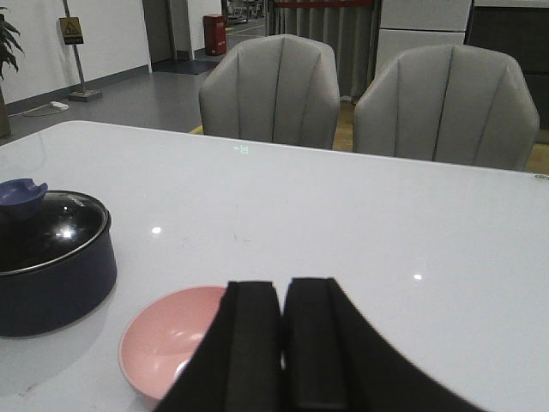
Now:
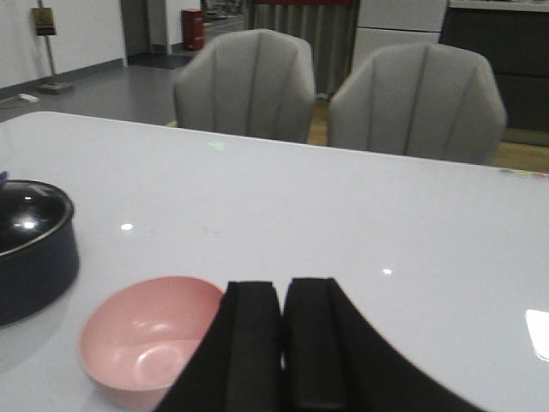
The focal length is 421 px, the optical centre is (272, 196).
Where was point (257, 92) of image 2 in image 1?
[282, 97]
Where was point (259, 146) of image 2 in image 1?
[285, 153]
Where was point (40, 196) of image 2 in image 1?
[78, 206]
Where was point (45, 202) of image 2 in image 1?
[82, 213]
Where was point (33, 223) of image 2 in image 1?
[73, 233]
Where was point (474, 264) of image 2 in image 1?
[509, 274]
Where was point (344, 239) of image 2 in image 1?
[374, 247]
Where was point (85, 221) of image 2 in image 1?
[121, 231]
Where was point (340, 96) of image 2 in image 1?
[365, 100]
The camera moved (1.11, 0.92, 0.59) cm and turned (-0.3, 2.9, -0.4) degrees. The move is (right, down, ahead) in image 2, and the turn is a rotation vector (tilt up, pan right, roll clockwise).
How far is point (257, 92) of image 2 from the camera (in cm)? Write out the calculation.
In image 1: (282, 97)
Lens distortion: small
Corrected for the turn = (282, 97) rotated by (0.3, -2.9, 0.4) degrees = (261, 95)
Disparity in x = 261 - 257 = 4 px, too small to triangulate
Depth by eye ~ 142.6 cm
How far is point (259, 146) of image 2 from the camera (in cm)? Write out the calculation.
In image 1: (285, 153)
Lens distortion: small
Corrected for the turn = (285, 153) rotated by (0.3, -2.9, 0.4) degrees = (264, 151)
Disparity in x = 264 - 259 = 5 px, too small to triangulate
Depth by eye ~ 91.6 cm
